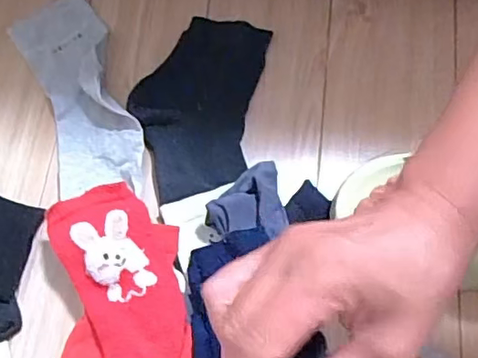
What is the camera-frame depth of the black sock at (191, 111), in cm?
52.3
